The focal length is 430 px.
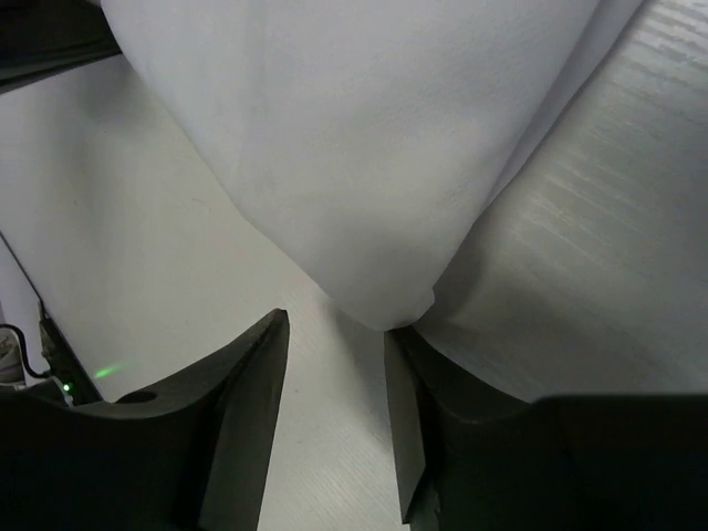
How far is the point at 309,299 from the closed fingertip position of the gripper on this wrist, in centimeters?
3.1

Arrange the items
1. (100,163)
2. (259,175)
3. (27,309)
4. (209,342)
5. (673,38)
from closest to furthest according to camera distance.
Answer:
(673,38) < (259,175) < (209,342) < (100,163) < (27,309)

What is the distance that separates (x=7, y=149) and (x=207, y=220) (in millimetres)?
361

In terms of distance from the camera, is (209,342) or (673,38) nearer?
(673,38)

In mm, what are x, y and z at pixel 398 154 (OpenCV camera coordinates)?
(11, -30, 109)

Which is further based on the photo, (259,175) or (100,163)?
(100,163)

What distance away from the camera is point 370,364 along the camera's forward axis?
164 mm

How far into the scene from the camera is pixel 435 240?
11.4 cm

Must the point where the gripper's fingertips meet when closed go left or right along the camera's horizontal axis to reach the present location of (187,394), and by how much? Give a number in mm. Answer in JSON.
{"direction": "left", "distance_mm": 23}

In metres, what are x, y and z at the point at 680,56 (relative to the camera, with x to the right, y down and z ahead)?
(0.063, -0.041, 0.082)

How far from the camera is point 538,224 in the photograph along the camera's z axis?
0.11 meters

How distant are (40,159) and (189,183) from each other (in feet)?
0.80

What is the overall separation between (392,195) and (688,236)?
66 mm

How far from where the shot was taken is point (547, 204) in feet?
0.35

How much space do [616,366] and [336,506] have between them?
6.00 inches

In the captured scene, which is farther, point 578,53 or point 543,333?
point 543,333

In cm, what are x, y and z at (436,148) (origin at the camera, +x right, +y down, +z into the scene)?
(1.9, -2.9, 10.3)

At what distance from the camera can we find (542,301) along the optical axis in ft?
0.37

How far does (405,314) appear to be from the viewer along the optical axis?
0.428 ft

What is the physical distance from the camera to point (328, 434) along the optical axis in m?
0.19

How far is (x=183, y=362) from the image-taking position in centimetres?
27.9

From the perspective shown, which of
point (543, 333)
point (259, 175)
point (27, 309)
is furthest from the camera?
point (27, 309)

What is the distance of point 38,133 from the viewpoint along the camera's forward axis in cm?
35.0

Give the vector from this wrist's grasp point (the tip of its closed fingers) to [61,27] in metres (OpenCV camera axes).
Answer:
(-0.115, -0.118, 0.028)

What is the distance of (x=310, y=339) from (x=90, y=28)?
163 mm

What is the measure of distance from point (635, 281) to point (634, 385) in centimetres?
2.6

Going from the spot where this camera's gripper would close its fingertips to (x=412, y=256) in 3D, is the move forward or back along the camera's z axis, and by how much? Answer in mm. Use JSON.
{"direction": "back", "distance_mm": 31}
